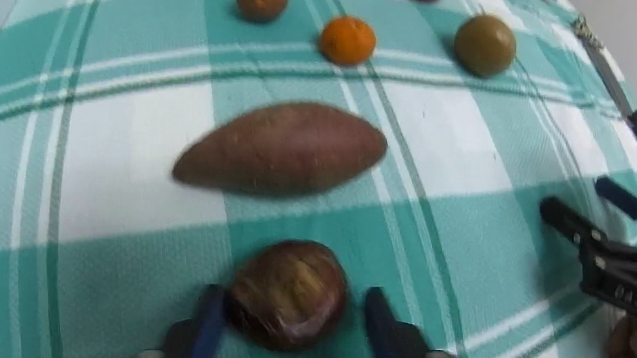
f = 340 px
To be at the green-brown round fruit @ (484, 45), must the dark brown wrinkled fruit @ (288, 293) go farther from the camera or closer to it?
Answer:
Farther.
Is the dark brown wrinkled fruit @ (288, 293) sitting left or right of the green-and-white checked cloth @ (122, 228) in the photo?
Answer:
Right.
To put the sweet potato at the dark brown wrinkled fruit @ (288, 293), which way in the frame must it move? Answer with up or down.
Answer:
Down.
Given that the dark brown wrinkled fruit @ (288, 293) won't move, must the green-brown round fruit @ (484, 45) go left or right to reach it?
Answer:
Left.
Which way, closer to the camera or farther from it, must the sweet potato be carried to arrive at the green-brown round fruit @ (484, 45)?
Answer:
Farther.
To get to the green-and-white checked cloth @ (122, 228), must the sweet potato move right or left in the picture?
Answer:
Left.
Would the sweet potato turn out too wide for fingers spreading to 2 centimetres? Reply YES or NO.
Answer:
YES.
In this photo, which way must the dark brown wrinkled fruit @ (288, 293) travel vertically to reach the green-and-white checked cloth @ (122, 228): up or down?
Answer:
Up.
